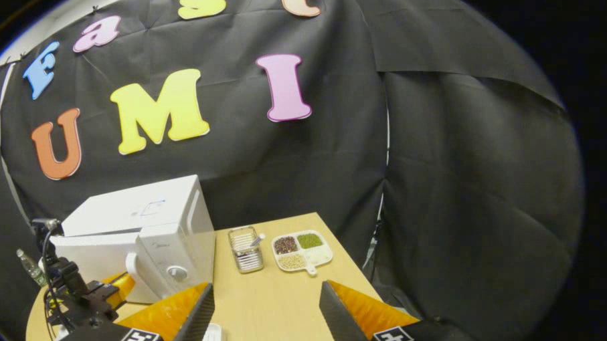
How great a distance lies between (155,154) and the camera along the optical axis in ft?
2.083

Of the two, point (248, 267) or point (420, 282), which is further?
point (420, 282)

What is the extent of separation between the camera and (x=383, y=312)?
0.084 meters

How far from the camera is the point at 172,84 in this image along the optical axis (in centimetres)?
60.6

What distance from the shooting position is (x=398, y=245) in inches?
36.20

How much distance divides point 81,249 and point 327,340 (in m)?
0.569

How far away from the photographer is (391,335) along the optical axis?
59 millimetres

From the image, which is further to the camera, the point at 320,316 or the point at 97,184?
the point at 97,184

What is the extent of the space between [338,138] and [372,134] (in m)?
0.167

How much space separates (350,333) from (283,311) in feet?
1.286

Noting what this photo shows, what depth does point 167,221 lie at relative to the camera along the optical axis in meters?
0.325

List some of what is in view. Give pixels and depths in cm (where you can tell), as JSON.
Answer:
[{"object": "small wire basket", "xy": [245, 249]}, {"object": "light wooden table", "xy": [270, 331], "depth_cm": 30.6}]

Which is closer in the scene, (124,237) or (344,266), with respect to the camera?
(124,237)

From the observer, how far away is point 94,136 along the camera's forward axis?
1.621 ft

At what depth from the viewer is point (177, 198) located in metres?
0.425

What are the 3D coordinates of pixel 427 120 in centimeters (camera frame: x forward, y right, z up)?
(67.5, 46.6, 22.4)

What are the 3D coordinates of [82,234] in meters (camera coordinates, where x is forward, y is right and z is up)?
(0.251, -0.468, -0.134)

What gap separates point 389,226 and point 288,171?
59.7 cm
